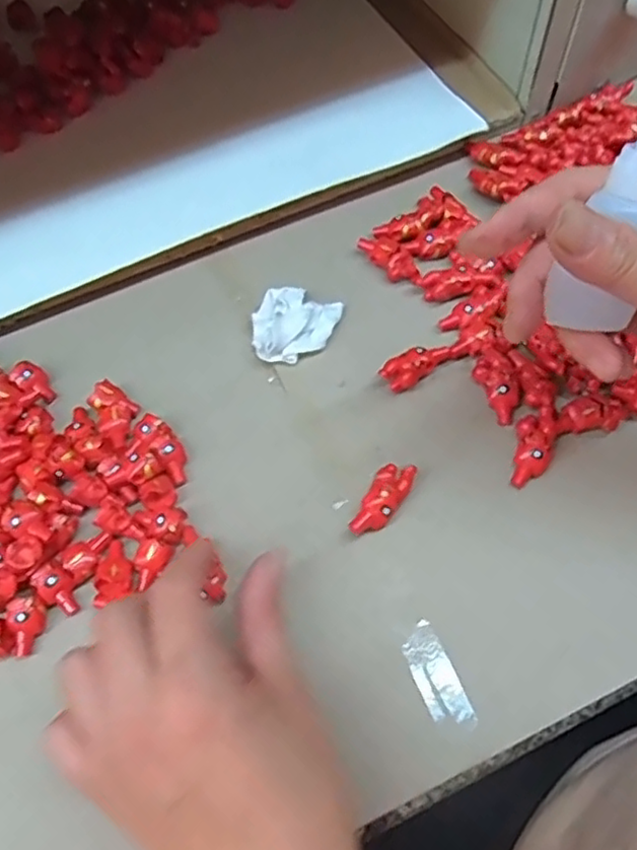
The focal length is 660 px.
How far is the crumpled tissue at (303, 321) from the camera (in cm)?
36.9
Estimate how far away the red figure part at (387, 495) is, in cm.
31.9
